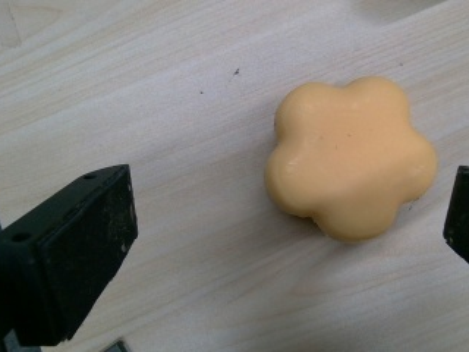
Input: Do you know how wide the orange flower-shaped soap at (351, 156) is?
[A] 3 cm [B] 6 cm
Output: B
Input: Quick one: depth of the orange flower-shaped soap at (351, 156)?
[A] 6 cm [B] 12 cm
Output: B
